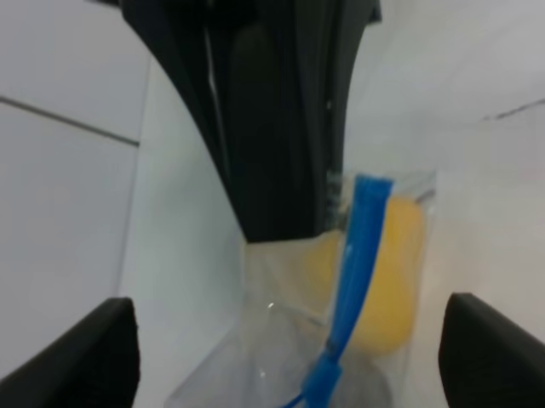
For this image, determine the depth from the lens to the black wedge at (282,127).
126 mm.
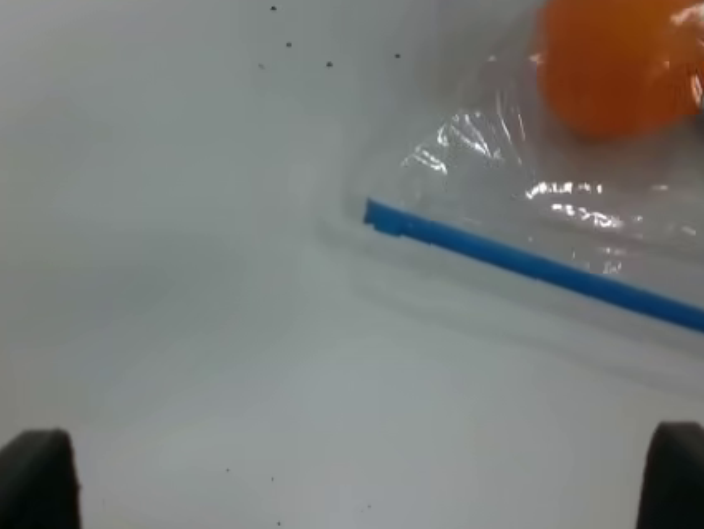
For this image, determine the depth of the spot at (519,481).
351 mm.
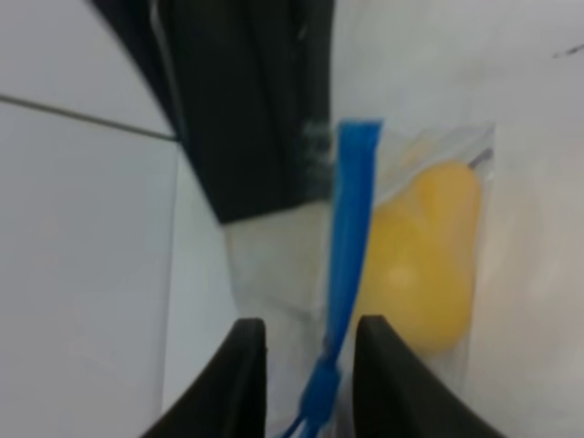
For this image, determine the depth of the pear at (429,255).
250 mm.
